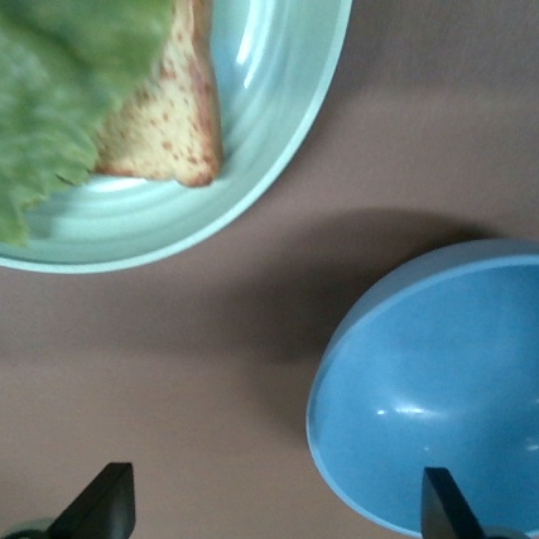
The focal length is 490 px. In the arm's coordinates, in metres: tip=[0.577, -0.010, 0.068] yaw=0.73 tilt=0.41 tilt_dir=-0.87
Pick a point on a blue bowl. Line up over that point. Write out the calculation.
Blue bowl: at (525, 366)
Where the gripper would land: (288, 364)
Gap right in the image ≈ 0.108 m
Gap up in the image ≈ 0.002 m
Image right, in the arm's axes = (cos(yaw), sin(yaw)) = (cos(0.73), sin(0.73)) = (0.745, 0.667)
Image up, in the arm's axes = (-sin(yaw), cos(yaw)) = (-0.667, 0.745)
Move = gap right · image right + gap up · image up = 0.108 · (0.745, 0.667) + 0.002 · (-0.667, 0.745) = (0.079, 0.074) m
Target = tip + move = (0.577, -0.010) + (0.079, 0.074) = (0.656, 0.064) m
Length of the move = √(0.079² + 0.074²) = 0.108 m
Already lined up (within 0.02 m)? 0.108 ≥ 0.02, so no
